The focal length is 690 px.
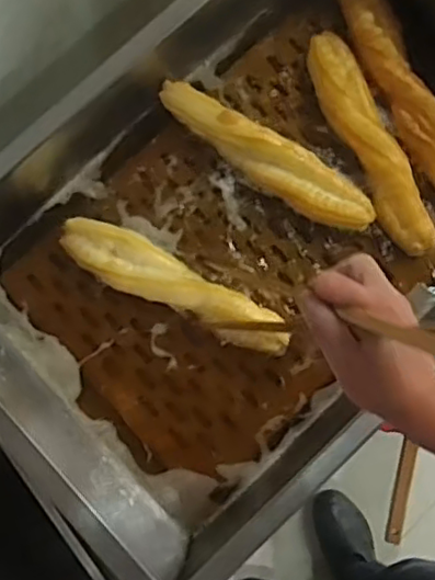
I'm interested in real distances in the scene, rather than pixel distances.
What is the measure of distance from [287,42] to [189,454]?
0.504 metres

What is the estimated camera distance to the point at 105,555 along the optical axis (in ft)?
2.260

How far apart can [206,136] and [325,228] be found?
17.4cm

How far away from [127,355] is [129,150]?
243 mm

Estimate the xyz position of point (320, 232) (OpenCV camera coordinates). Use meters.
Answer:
(0.119, -0.065, 0.798)

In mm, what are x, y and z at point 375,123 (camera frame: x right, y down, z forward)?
(180, -189, 791)

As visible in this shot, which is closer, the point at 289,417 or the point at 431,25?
the point at 289,417

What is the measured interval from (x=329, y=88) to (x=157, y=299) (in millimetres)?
313

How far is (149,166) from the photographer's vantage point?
826mm

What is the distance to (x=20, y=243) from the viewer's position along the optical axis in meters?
0.812

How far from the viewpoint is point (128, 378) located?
0.797 m

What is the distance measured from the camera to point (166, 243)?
2.635 ft

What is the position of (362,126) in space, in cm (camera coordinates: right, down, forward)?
(16.5, -18.5, 79.1)

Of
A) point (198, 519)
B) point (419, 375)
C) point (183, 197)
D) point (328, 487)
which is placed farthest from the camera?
point (328, 487)

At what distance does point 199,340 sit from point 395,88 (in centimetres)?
36.5

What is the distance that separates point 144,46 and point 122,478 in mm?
499

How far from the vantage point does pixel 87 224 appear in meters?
0.789

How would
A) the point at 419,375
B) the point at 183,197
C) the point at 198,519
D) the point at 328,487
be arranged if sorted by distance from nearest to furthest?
1. the point at 419,375
2. the point at 198,519
3. the point at 183,197
4. the point at 328,487

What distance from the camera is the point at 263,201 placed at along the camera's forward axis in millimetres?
803

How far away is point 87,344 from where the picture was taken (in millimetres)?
806

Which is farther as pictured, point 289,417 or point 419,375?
point 289,417

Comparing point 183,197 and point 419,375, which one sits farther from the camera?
point 183,197

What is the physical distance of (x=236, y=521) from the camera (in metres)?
0.720
